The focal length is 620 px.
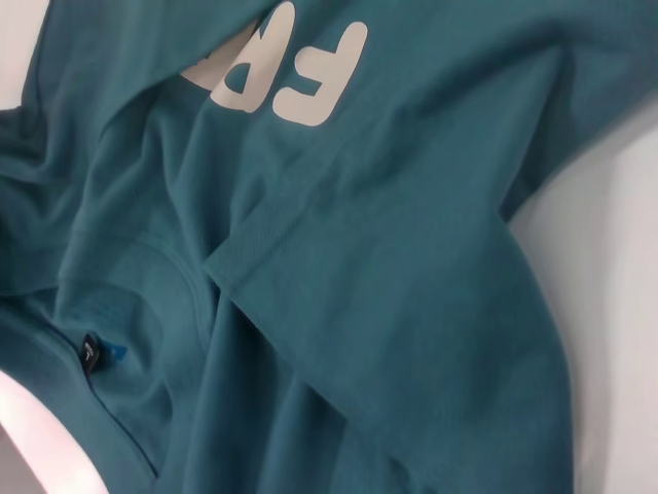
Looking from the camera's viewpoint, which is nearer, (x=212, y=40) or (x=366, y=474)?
(x=366, y=474)

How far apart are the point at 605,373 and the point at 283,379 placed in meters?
0.116

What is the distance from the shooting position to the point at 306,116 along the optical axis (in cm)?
26.4

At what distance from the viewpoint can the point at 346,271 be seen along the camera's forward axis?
0.224 meters

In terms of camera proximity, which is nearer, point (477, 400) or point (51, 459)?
point (477, 400)

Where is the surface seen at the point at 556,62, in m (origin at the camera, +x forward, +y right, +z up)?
(0.193, 0.068, 0.058)

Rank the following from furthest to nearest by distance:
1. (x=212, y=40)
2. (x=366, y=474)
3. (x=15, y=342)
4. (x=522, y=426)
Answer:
(x=15, y=342)
(x=212, y=40)
(x=366, y=474)
(x=522, y=426)

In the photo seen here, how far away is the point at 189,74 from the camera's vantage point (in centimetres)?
28.7

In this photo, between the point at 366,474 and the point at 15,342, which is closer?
the point at 366,474

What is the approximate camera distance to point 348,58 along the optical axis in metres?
0.259

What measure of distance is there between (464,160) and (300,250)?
71 millimetres

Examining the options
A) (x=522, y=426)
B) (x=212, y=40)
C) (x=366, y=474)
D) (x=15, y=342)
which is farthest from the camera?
(x=15, y=342)

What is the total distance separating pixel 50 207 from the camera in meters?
0.328

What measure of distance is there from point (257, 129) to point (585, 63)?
139 millimetres

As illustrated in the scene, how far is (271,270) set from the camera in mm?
243

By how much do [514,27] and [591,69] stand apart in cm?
2.7

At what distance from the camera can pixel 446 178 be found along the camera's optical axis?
0.684ft

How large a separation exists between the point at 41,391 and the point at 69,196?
0.100m

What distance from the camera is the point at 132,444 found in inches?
11.23

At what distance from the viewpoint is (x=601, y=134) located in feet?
0.666

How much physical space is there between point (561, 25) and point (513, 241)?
6.6 cm

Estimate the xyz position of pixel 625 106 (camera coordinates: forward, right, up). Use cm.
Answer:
(19.3, 8.9, 4.4)

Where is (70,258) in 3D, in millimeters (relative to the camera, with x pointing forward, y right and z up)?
(305, -128, -5)
